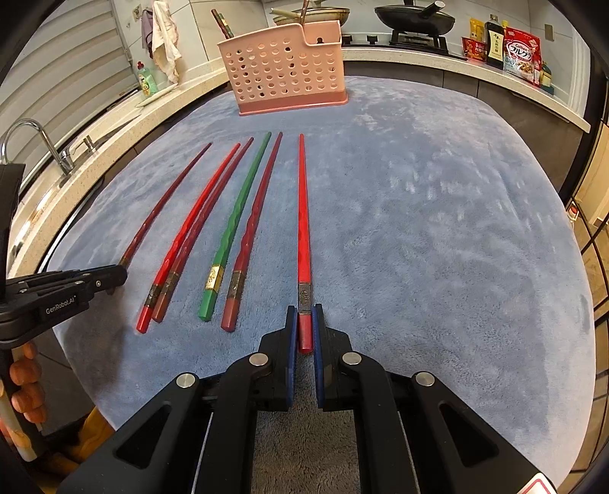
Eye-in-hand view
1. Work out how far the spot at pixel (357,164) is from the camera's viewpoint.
20.8 cm
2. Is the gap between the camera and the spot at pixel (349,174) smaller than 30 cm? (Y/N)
Y
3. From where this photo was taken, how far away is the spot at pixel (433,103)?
29.5 cm
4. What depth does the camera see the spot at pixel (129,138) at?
36.6 cm
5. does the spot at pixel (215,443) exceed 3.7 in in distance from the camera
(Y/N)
N
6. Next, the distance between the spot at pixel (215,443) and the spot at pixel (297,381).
7.6 cm
